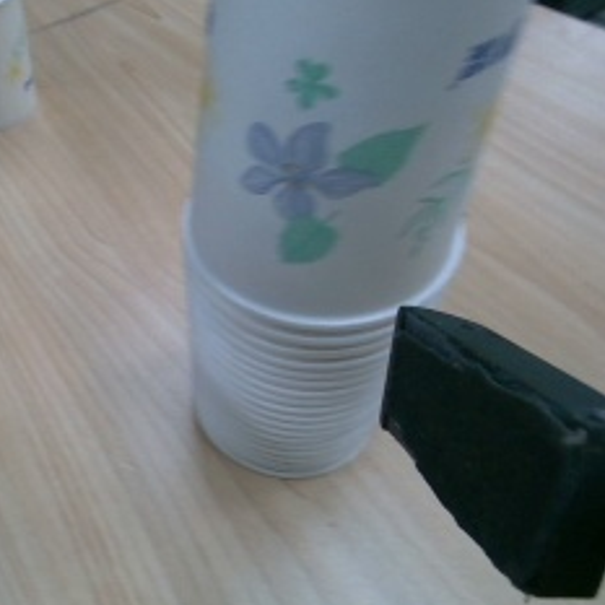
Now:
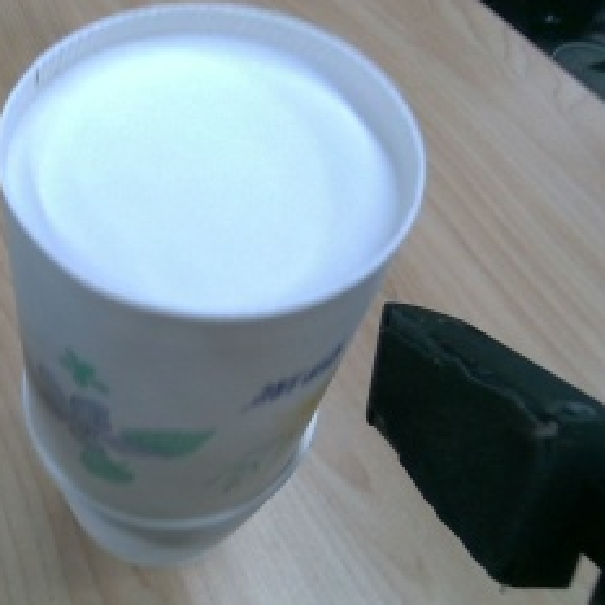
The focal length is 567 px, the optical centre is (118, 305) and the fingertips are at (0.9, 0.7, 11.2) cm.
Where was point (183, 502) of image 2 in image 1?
[374, 277]
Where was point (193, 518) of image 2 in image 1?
[379, 308]
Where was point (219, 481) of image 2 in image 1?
[412, 231]
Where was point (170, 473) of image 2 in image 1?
[373, 218]
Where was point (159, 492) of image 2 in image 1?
[357, 259]
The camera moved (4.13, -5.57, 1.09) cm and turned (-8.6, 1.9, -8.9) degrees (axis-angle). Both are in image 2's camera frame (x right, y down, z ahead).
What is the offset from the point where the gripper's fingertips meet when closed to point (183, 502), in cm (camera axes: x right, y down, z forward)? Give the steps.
Same point in image 1: (374, 277)
Lens distortion: small
Corrected for the turn = (374, 277) rotated by (8.6, -1.9, 8.9) degrees = (363, 231)
Parallax in y = 231 − 502 = -271 px
Pixels from centre = 231 − 305 = -74 px
Depth = (focal length × move down − pixels from centre × move ahead) ÷ parallax = (567 × (-5.57) − (-74) × 1.09) ÷ (-271) = (-3158.19 − (-80.66)) ÷ (-271) = -3077.53 ÷ (-271) = 11.4 cm
Right of the camera = (x − centre x) × depth ÷ focal length = (183 − 118) × 11.4 ÷ 567 = 1.3 cm
Down from the camera = (y − centre y) × depth ÷ focal length = (502 − 305) × 11.4 ÷ 567 = 4.0 cm
Offset = (right, down, depth) − fingertips = (1.3, 4.0, 11.4) − (0.9, 0.7, 11.2) = (0.4, 3.3, 0.2) cm
Between the fingers? no
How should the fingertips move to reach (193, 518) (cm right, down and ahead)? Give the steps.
Same point in image 1: (379, 308)
Lens distortion: small
Corrected for the turn = (379, 308) rotated by (8.6, -1.9, 8.9) degrees = (361, 262)
Parallax in y = 262 − 518 = -256 px
Pixels from centre = 262 − 305 = -43 px
Depth = (focal length × move down − pixels from centre × move ahead) ÷ parallax = (567 × (-5.57) − (-43) × 1.09) ÷ (-256) = (-3158.19 − (-46.87)) ÷ (-256) = -3111.32 ÷ (-256) = 12.2 cm
Right of the camera = (x − centre x) × depth ÷ focal length = (193 − 118) × 12.2 ÷ 567 = 1.6 cm
Down from the camera = (y − centre y) × depth ÷ focal length = (518 − 305) × 12.2 ÷ 567 = 4.6 cm
Offset = (right, down, depth) − fingertips = (1.6, 4.6, 12.2) − (0.9, 0.7, 11.2) = (0.7, 3.9, 1.0) cm
Between the fingers? no
